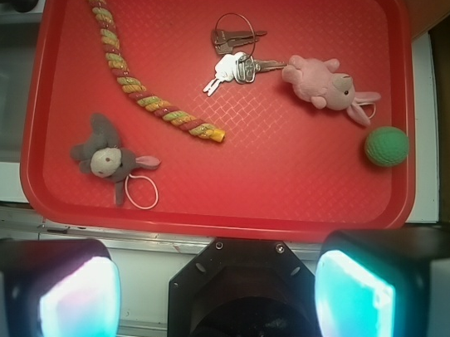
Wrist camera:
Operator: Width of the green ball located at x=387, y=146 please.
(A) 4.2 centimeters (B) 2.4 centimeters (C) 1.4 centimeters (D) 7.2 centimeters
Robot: A
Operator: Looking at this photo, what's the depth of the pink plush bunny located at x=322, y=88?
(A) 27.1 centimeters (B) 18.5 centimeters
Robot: A
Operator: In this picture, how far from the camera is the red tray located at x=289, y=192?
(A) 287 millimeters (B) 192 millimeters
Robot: A
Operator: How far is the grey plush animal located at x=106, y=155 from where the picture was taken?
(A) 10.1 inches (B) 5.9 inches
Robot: A
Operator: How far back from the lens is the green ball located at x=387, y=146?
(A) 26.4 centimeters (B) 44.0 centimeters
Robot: A
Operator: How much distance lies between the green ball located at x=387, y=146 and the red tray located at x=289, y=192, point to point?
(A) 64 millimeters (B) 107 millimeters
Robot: B
